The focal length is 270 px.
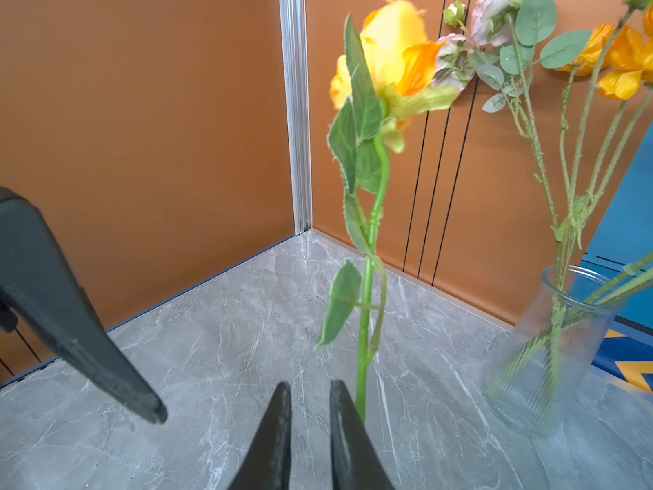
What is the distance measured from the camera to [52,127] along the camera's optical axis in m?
0.40

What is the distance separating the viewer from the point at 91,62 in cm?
41.1

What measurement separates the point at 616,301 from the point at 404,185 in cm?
37.8

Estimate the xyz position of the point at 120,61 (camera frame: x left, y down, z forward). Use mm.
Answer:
(350, -291, 436)

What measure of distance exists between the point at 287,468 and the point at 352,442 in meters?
0.03

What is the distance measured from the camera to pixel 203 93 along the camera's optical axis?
0.55m

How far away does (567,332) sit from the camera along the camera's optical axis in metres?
0.32

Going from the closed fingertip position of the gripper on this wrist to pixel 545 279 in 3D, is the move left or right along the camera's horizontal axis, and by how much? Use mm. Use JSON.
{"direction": "right", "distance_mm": 248}

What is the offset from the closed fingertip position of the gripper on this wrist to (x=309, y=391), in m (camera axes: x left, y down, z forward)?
(0.020, 0.157, 0.322)

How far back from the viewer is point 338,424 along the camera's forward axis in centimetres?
7.5

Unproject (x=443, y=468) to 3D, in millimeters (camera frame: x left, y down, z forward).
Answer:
(-138, 249, 345)

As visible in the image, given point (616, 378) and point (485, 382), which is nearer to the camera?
point (485, 382)

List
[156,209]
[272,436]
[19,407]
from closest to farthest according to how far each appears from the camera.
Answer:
[272,436], [19,407], [156,209]

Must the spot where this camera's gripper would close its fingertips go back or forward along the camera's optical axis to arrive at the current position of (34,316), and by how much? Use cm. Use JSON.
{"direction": "back", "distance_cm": 2.0}

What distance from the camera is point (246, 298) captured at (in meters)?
0.58

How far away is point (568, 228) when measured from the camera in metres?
0.30

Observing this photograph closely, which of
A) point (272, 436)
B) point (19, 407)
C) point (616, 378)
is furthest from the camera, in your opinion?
point (616, 378)

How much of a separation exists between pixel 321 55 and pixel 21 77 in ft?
1.75

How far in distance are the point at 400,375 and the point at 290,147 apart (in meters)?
0.58

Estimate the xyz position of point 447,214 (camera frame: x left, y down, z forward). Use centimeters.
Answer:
(-23.8, -5.8, 56.3)

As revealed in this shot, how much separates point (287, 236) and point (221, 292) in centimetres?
31.3

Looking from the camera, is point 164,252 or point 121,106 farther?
point 164,252

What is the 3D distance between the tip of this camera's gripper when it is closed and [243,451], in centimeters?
33.9

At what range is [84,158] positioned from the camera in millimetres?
444

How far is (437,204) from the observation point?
0.57 m

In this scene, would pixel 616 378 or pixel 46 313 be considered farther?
pixel 616 378

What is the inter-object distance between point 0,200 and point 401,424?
436 mm
